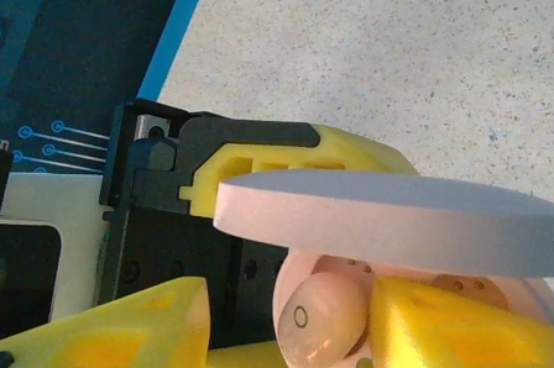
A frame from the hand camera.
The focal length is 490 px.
**how far is the cream earbud away from the gripper tips**
1.1 cm

